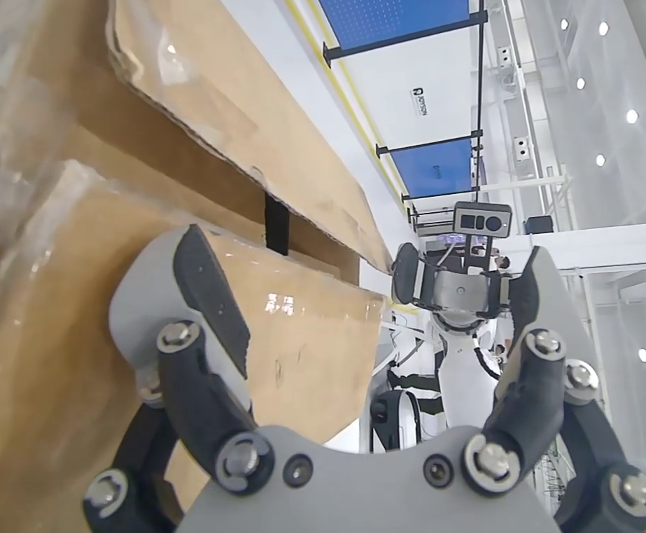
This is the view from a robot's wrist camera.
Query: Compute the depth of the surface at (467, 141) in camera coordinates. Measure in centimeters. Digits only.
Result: 304.9
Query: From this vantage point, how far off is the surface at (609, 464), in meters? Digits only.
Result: 0.062
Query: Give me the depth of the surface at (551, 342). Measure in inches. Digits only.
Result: 3.0
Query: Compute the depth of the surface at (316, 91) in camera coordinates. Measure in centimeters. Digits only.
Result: 219.0
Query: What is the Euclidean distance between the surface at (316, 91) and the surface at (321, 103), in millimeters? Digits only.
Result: 103
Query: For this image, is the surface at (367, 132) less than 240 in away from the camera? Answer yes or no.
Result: yes
